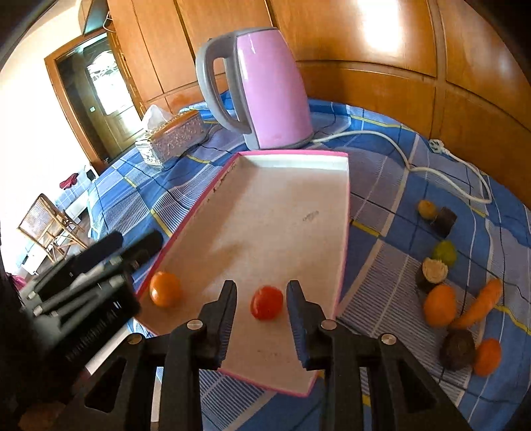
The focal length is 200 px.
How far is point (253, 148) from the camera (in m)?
0.365
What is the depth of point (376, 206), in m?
0.232
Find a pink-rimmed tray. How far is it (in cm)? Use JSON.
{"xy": [345, 239], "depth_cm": 17.1}
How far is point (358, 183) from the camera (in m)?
0.262
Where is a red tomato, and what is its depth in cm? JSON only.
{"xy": [266, 302], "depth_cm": 15.8}
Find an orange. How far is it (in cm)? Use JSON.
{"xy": [164, 289], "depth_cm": 18.1}
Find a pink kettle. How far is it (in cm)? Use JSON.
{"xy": [265, 89], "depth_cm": 27.0}
